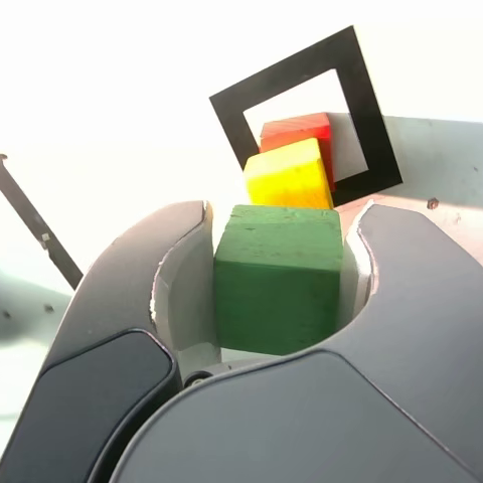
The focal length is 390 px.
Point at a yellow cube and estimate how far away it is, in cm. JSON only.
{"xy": [284, 176], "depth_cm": 19.5}
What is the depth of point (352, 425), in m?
0.052
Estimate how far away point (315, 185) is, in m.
0.194
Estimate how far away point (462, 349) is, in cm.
6.1
